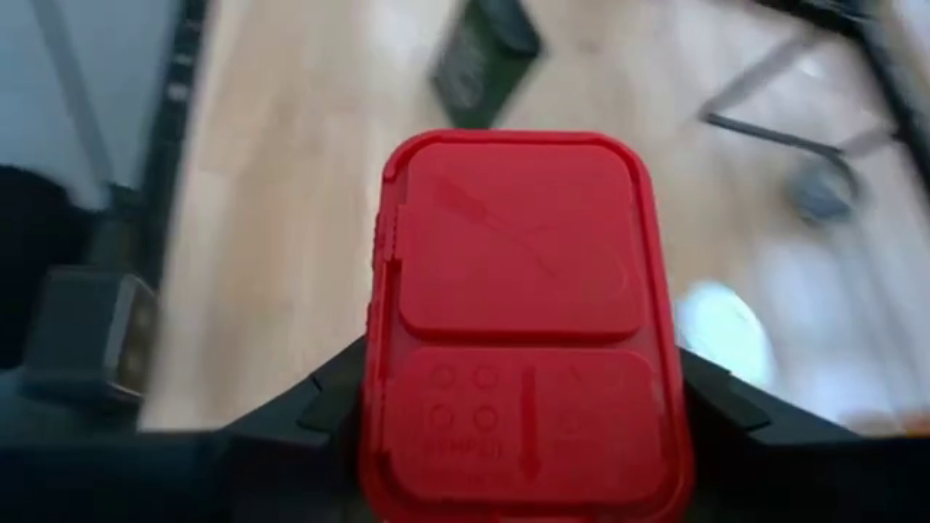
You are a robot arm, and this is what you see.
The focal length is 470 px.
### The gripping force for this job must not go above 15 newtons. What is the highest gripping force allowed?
15 newtons

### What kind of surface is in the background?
It is a light, wood-coloured surface.

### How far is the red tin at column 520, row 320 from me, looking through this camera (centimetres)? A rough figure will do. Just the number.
7

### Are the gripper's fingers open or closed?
Open, with the fingers apart

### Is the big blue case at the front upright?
The big case at the front is red, not blue.

